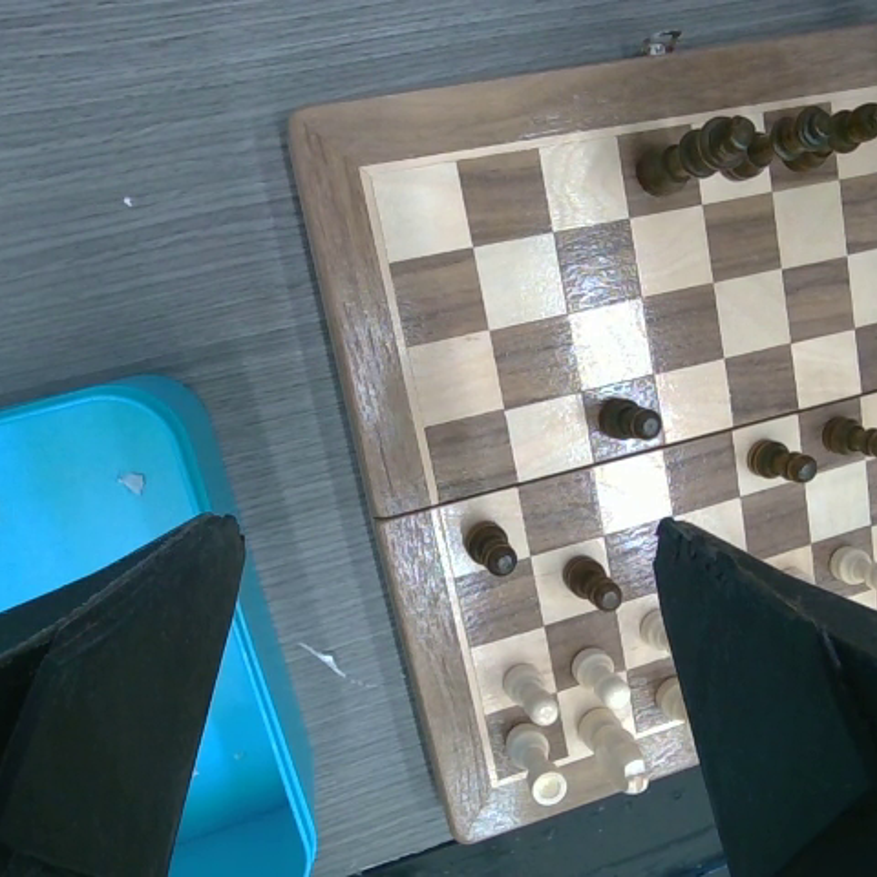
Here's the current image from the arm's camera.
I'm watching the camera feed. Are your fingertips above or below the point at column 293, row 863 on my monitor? In the image, the fingertips are above the point at column 293, row 863.
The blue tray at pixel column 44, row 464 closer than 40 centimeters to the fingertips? yes
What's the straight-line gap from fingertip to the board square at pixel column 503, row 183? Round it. My estimate: 15 centimeters.
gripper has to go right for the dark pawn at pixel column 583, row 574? yes
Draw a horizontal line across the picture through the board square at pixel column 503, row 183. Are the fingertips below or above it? In the picture, the fingertips are below the board square at pixel column 503, row 183.
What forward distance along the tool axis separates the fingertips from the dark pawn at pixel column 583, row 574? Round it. Approx. 5 centimeters.
